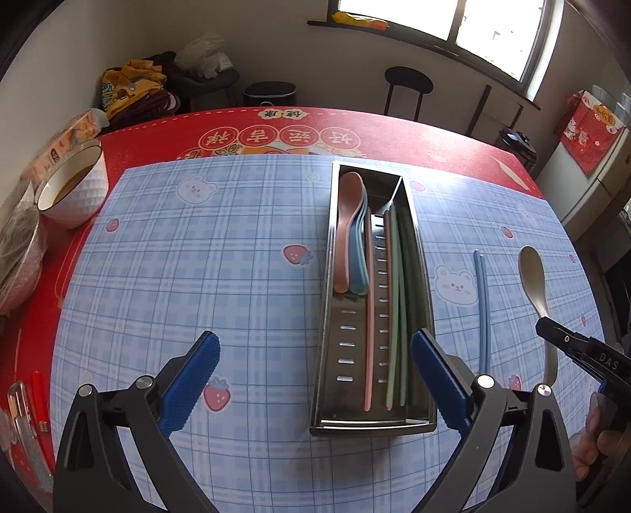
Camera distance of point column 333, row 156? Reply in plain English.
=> It's about 35.8 centimetres away.
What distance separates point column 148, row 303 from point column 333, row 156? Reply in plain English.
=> Around 32.9 centimetres, point to point.
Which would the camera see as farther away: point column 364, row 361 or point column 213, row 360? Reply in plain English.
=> point column 364, row 361
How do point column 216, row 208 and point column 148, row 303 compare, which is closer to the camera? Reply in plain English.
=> Point column 148, row 303 sits closer.
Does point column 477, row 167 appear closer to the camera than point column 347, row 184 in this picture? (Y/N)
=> N
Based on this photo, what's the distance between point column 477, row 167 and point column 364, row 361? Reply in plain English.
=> My estimate is 48.1 centimetres.
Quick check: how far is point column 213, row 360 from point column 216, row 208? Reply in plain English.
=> Close to 22.3 centimetres.
